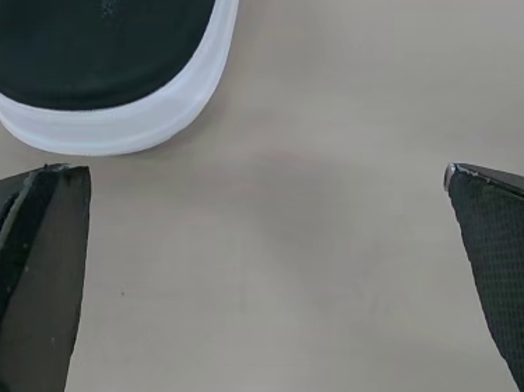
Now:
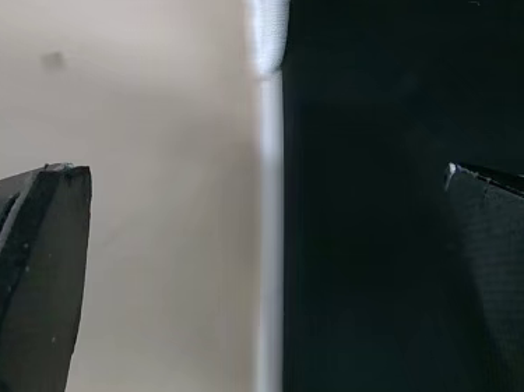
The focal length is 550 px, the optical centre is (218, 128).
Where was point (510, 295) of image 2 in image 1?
on the gripper
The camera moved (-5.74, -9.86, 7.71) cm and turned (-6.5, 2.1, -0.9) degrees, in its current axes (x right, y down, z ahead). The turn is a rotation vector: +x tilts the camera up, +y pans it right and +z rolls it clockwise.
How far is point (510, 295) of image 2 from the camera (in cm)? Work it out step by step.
Same point in image 1: it moves with the camera, so can't triangulate
Depth by eye ≈ 7.9 cm
